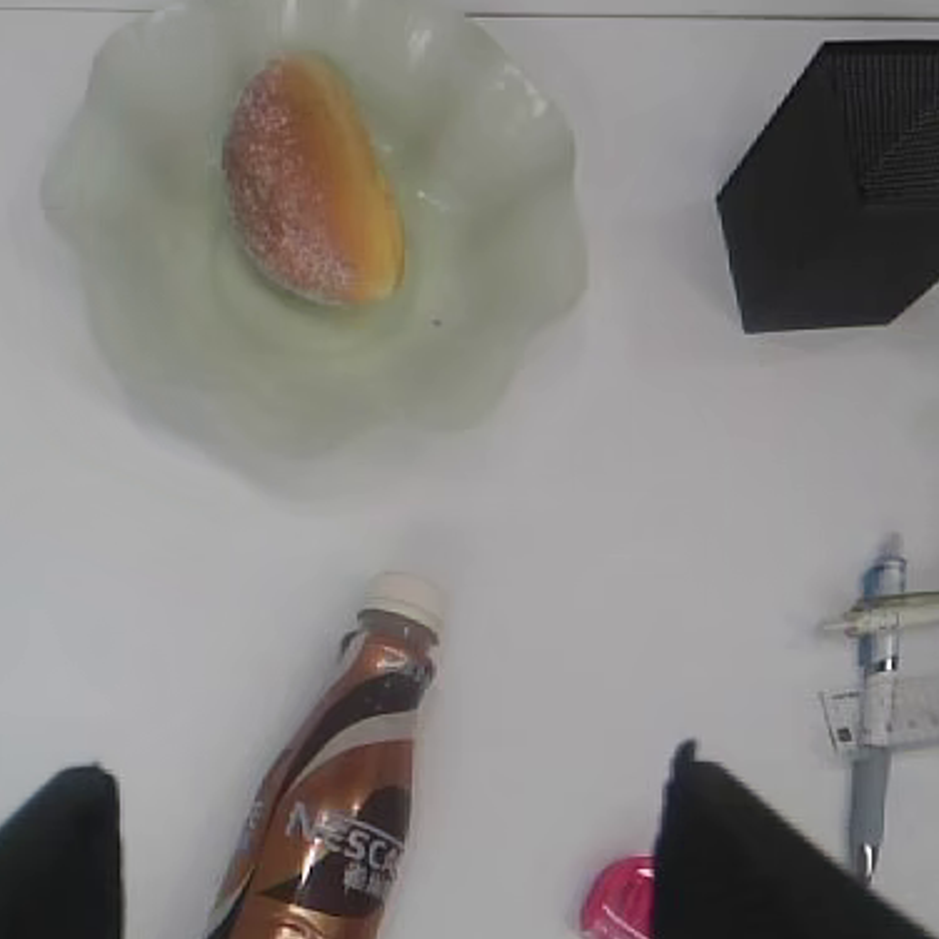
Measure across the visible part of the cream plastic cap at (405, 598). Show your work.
Actual span ≈ 2.9 cm
Endpoints: (371, 585), (441, 612)
Apparent span = √((441 − 371)² + (612 − 585)²) = 75 px
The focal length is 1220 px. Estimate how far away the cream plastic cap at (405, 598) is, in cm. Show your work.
Distance from the camera = focal length × actual span ÷ apparent span = 1220 × 2.9 ÷ 75 = 47.2 cm
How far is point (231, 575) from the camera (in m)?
0.500
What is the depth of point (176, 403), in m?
0.519
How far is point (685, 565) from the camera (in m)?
0.524
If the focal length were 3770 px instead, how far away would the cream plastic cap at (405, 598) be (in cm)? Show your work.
Distance from the camera = focal length × actual span ÷ apparent span = 3770 × 2.9 ÷ 75 = 145.8 cm
